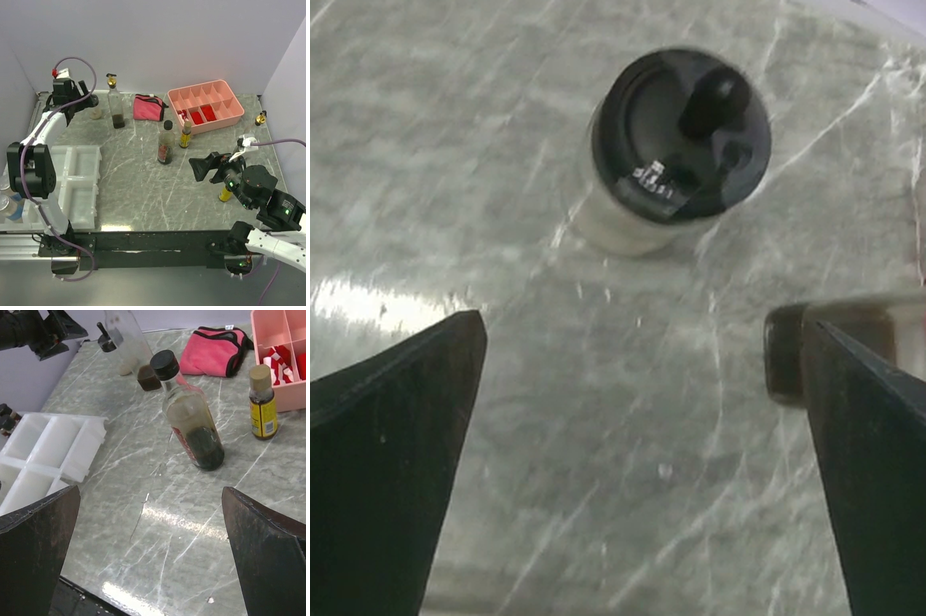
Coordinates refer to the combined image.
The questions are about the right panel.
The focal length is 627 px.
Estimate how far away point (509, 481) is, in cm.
29.0
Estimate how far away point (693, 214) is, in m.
0.220
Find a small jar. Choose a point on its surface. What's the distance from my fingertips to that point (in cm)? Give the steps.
Where the fingertips would meet: at (642, 332), depth ~ 14.9 cm
Small jar: at (681, 134), depth ~ 21.1 cm
Ahead = object depth - fingertip depth = 21.1 - 14.9 = 6.2 cm
Right of the fingertips ~ 1.1 cm
Down from the fingertips ~ -5.9 cm
Straight-line distance = sqrt(ahead**2 + right**2 + down**2) = sqrt(6.2**2 + 1.1**2 + (-5.9)**2) = 8.6 cm
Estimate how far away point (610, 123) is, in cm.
21.4
